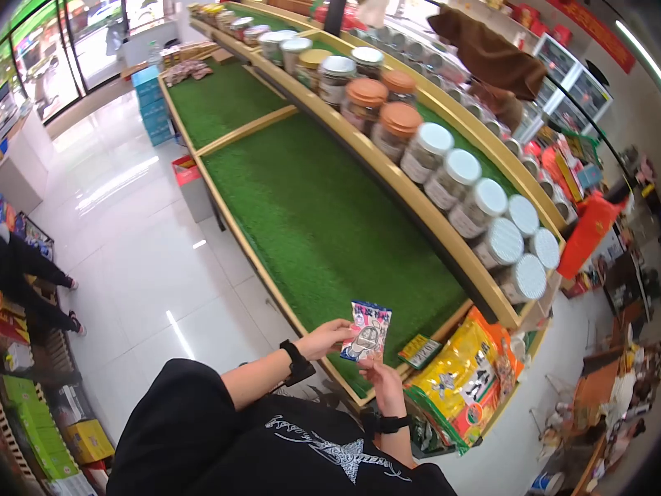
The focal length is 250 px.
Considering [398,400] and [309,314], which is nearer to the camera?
[398,400]

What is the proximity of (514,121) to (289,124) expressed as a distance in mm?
1100

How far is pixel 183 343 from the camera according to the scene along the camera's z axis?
3.685 ft

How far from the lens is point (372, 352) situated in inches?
19.62

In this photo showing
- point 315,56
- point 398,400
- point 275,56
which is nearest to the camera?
point 398,400

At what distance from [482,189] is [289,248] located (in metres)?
0.667

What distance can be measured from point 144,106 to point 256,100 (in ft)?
3.657

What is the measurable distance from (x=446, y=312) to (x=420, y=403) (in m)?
0.359

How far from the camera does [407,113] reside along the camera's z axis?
48.5 centimetres

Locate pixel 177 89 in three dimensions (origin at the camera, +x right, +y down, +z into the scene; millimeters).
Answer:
(-1042, -1085, 1245)

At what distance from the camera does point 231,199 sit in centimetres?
95.4

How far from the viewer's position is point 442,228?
512mm

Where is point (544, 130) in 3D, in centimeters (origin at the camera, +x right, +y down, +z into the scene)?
(323.7, -172.0, 244.7)

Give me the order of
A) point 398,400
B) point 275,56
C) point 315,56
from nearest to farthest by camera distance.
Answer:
1. point 398,400
2. point 315,56
3. point 275,56

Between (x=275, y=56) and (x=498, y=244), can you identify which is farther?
(x=275, y=56)

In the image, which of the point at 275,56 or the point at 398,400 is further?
the point at 275,56

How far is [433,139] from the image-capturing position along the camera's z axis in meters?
0.423

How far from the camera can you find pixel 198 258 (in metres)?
1.431

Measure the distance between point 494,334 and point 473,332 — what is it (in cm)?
11.1

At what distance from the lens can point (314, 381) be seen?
1.215 metres

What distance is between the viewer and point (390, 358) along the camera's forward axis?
809 millimetres

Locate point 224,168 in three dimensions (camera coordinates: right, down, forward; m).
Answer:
(-0.461, -0.345, 0.999)

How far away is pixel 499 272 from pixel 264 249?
2.425 ft
